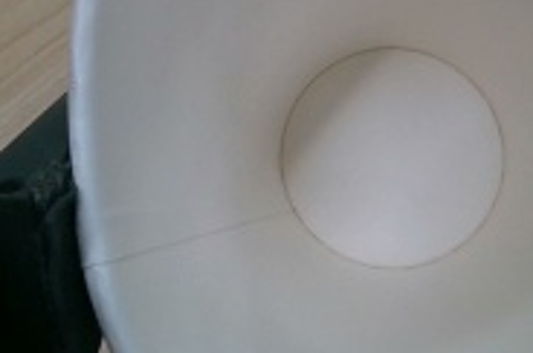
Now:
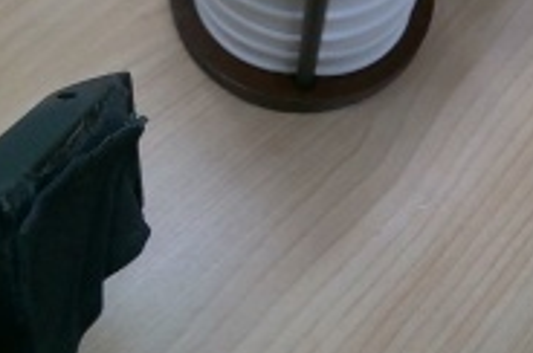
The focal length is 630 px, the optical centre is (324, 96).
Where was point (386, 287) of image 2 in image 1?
hidden
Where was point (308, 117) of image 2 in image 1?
hidden
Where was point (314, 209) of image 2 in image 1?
hidden
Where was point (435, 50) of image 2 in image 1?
out of view
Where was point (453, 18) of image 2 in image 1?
out of view
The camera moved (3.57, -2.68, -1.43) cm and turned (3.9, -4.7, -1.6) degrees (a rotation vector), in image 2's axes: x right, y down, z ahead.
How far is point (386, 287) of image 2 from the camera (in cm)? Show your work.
Same point in image 1: hidden, so can't triangulate
Depth by eye ≈ 21.6 cm
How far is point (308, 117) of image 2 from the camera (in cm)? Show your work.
Same point in image 1: hidden, so can't triangulate
Depth by eye ≈ 24.0 cm
